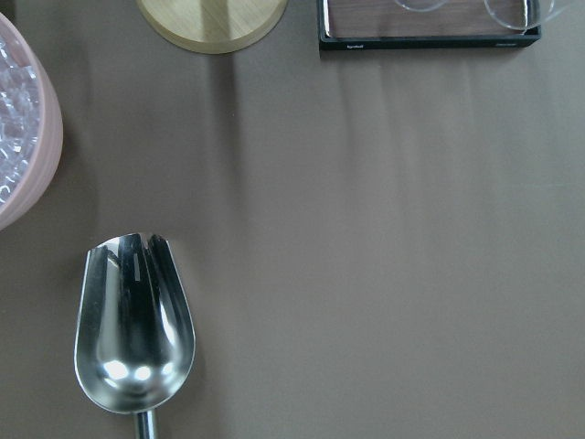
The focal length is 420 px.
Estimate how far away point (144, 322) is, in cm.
35.4
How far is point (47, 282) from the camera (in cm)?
37.9
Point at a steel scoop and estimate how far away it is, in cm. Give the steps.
Pixel: (137, 320)
Endpoints: (128, 414), (146, 235)
Size in the image = sqrt((146 - 128)^2 + (414 - 235)^2) = 180 px
Physical size: about 14.6 cm
Distance = focal length * physical size / size in the image = 420 * 14.6 / 180 = 34.1 cm
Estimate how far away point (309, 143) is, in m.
0.401
